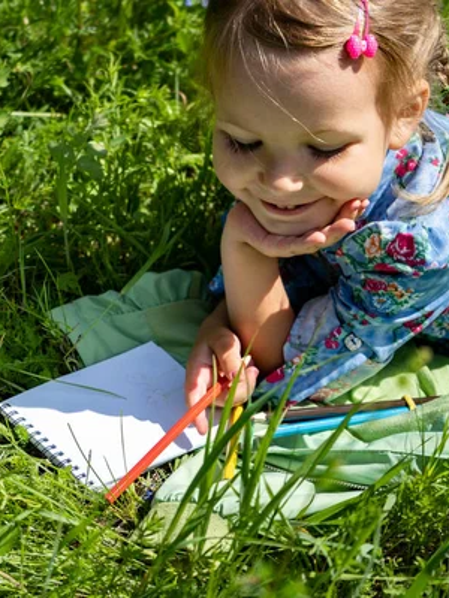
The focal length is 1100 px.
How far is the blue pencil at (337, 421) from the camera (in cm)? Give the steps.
Edges: (275, 430), (407, 411)
Actual size parallel to the image plane ≈ 30.1 cm
Size in the image = √((407 − 275)² + (430 − 411)²) = 133 px
Distance from the camera = focal length × actual size / size in the image = 1100 × 30.1 / 133 = 248.9 cm
